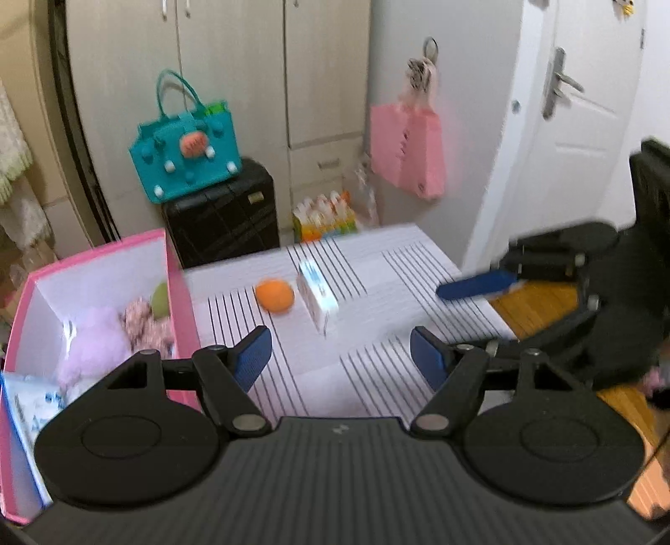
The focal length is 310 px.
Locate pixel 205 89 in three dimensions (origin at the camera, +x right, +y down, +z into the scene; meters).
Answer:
(-0.418, -0.534, 0.818)

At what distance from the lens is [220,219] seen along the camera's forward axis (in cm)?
88.2

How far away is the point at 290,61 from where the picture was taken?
901 mm

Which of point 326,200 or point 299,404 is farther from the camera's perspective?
point 326,200

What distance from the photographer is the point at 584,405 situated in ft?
0.171

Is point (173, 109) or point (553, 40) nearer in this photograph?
point (553, 40)

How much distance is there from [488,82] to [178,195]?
908 mm

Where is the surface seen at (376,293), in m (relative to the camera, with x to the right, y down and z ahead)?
(0.049, 0.045, 0.399)

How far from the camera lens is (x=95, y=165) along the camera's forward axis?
74.1cm

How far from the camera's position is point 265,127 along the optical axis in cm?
101.5

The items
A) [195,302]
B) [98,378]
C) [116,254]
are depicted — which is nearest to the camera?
[98,378]

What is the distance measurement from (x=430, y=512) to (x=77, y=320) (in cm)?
44.7

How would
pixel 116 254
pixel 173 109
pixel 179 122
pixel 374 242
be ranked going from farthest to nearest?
pixel 173 109, pixel 179 122, pixel 374 242, pixel 116 254

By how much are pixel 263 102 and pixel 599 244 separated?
3.440ft

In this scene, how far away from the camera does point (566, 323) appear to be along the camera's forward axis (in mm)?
123

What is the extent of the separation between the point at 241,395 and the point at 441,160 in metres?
0.933

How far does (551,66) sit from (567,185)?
0.525 m

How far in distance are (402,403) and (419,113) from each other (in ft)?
2.709

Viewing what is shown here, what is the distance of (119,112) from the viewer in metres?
0.698

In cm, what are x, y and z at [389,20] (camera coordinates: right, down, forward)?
(18.6, -86.6, 88.3)

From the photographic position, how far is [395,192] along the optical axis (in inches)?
46.94

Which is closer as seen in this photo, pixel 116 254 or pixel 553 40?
pixel 116 254

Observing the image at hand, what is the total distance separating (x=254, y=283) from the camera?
0.402 m
